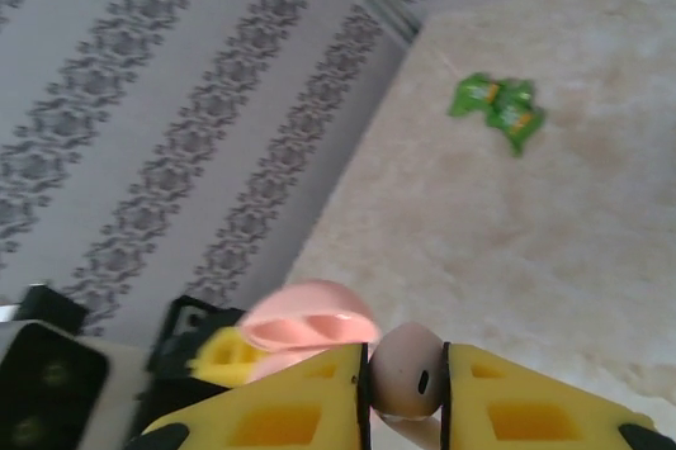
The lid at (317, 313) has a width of 2.2 cm.
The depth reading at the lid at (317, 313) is 15.0 cm.
